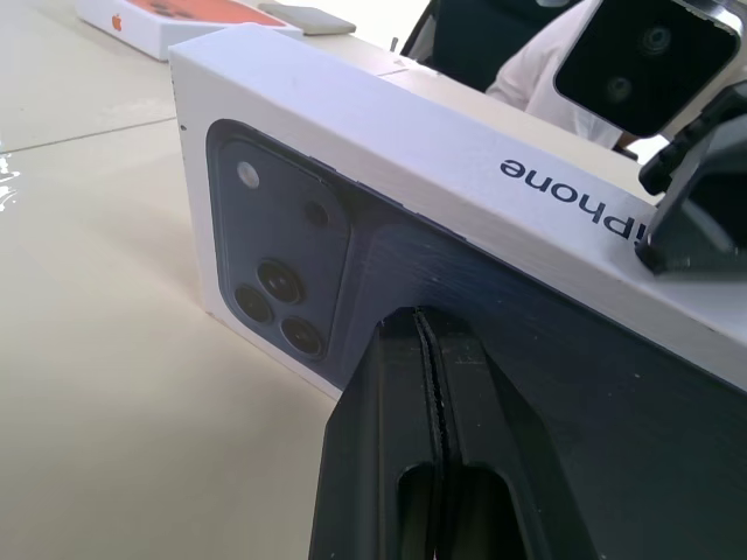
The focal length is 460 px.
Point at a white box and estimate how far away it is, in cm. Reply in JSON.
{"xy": [315, 121], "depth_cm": 9.2}
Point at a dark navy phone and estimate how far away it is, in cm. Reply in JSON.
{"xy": [320, 256], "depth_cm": 11.0}
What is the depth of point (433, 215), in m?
0.089
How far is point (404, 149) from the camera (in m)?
0.089
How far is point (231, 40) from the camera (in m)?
0.106
